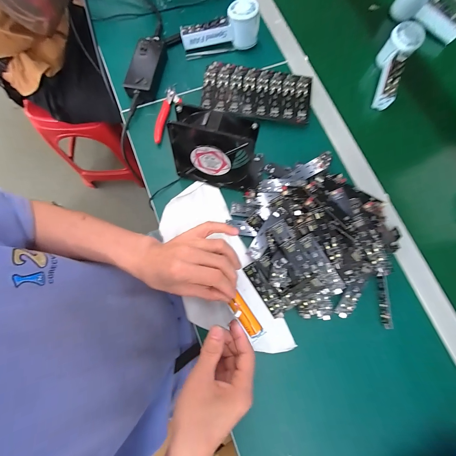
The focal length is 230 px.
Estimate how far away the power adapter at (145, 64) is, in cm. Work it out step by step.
Edges: (155, 37), (139, 90)
True span ≈ 10.5 cm
Apparent span = √((155 - 139)² + (90 - 37)²) = 55 px
Distance from the camera = focal length · true span / apparent span = 230 · 10.5 / 55 = 43.9 cm
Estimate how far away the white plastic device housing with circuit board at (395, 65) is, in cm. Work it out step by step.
Edges: (414, 21), (371, 108)
True span ≈ 19.0 cm
Apparent span = √((414 - 371)² + (108 - 21)²) = 97 px
Distance from the camera = focal length · true span / apparent span = 230 · 19.0 / 97 = 45.1 cm
